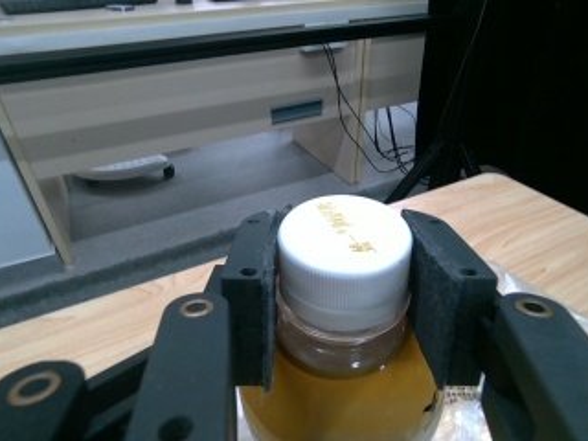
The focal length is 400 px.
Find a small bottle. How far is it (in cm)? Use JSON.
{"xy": [353, 390], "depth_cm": 8.6}
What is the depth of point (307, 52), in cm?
138.8
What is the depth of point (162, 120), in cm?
130.5
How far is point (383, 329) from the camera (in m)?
0.086
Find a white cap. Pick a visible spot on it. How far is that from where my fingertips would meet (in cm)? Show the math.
Where the fingertips would meet: pixel (332, 247), depth ≈ 11.4 cm
White cap: pixel (344, 234), depth ≈ 9.0 cm
Ahead = object depth − fingertip depth = 9.0 − 11.4 = -2.4 cm
Right of the fingertips ≈ 0.1 cm
Down from the fingertips ≈ -0.4 cm
Total distance = √(ahead² + right² + down²) = √((-2.4)² + 0.1² + (-0.4)²) = 2.4 cm
